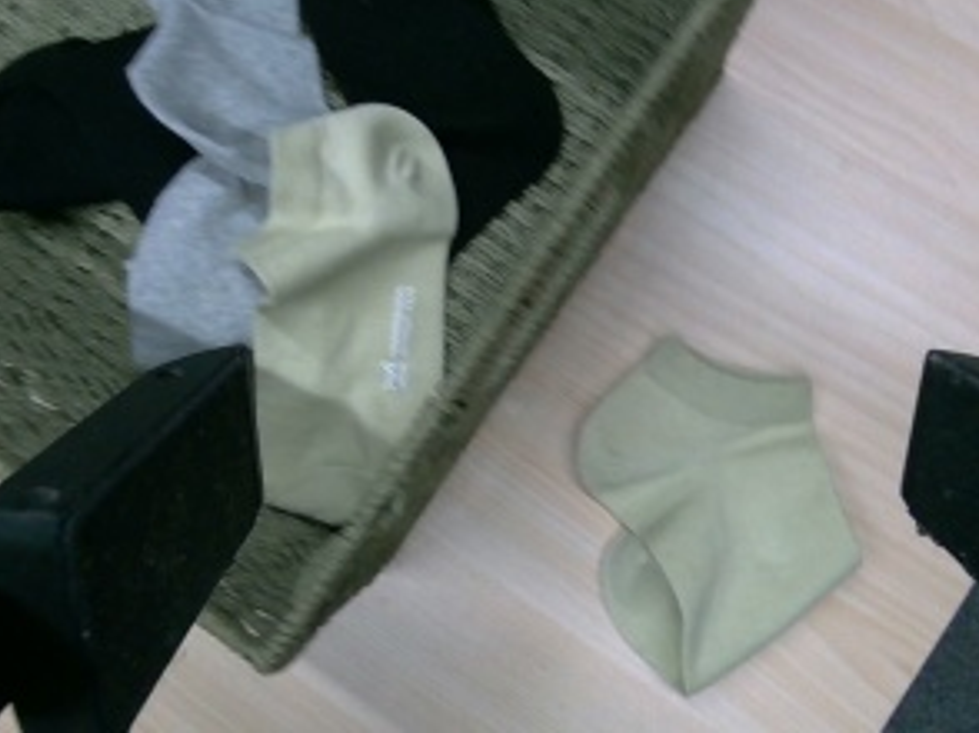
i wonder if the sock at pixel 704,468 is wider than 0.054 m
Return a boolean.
True
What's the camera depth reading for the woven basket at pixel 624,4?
0.300 m.
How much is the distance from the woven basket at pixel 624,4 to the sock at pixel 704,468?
0.193 m.
